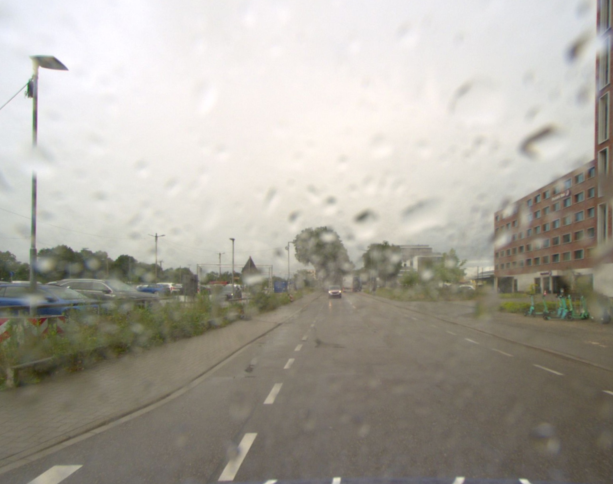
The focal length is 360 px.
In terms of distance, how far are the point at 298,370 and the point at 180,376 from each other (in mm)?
2234

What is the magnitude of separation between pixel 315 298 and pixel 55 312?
121ft

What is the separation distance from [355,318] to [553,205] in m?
60.7

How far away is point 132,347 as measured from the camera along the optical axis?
847 cm

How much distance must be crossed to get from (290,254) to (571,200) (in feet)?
164

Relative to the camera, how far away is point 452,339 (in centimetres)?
1244

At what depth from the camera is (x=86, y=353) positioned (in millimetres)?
6878

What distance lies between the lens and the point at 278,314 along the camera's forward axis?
2289 centimetres

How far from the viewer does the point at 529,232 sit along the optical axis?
71.8m

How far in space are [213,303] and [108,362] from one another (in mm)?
8612

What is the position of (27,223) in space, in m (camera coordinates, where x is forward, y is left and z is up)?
(8.41, 5.83, 0.31)

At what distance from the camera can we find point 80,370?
6.78m

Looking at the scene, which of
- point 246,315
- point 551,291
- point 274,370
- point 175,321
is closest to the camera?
point 274,370

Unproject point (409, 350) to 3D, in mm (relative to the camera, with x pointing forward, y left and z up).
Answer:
(9628, -2915, -3021)

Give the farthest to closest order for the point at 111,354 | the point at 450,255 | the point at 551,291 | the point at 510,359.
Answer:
1. the point at 551,291
2. the point at 450,255
3. the point at 510,359
4. the point at 111,354

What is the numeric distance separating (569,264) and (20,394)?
70571mm

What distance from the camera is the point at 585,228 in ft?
177

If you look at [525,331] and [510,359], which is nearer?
[510,359]

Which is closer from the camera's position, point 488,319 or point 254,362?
point 254,362

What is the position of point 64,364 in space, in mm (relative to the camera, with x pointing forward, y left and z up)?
(6472, 4163, -2162)

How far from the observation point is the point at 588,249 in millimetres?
52599

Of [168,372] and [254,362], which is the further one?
[254,362]

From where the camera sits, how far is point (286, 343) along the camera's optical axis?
10646 mm
